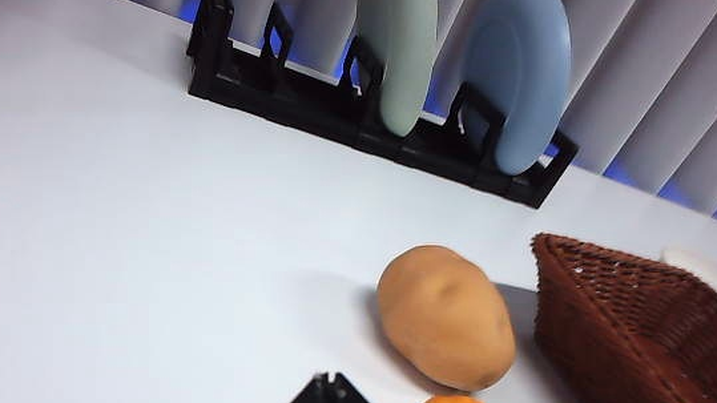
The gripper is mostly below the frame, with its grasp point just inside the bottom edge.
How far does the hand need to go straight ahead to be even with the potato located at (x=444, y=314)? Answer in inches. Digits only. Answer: 6.4
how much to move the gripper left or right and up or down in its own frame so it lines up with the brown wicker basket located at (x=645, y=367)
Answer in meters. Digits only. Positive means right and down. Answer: [0.164, 0.085]
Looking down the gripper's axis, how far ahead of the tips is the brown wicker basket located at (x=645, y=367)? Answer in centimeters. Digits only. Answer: 16.3
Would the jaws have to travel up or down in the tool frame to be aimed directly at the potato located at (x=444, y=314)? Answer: down
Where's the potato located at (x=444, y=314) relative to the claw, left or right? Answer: right
